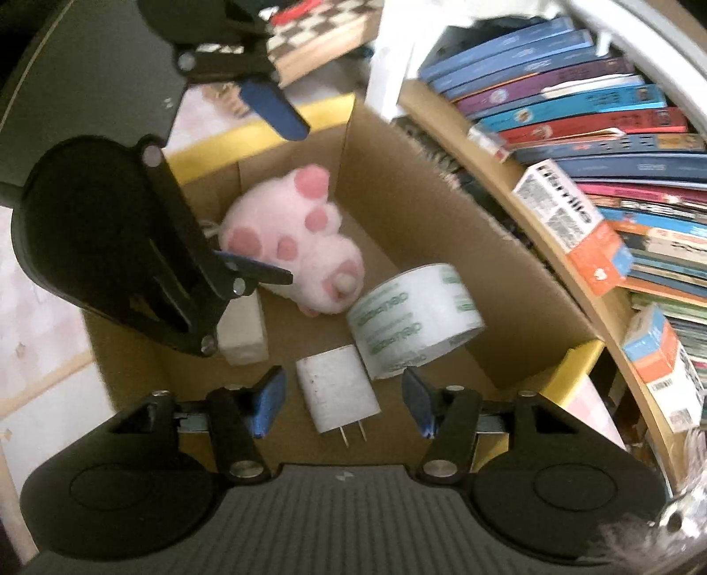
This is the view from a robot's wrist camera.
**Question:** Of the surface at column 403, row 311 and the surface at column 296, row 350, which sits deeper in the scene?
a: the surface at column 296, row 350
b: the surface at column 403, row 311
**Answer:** a

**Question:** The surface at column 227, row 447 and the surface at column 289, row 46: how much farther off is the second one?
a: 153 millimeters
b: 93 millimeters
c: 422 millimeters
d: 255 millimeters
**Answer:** d

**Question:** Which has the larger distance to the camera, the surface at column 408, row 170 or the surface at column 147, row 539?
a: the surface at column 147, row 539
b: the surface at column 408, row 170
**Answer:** b

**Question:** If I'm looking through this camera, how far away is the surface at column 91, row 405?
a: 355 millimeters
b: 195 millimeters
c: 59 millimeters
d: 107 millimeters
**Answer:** b

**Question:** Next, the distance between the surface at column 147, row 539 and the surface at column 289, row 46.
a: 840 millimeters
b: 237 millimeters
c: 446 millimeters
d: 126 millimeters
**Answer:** c

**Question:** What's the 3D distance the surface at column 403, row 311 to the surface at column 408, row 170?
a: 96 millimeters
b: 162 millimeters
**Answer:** a

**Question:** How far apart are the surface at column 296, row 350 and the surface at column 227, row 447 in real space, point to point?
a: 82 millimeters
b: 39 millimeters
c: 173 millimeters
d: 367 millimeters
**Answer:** c

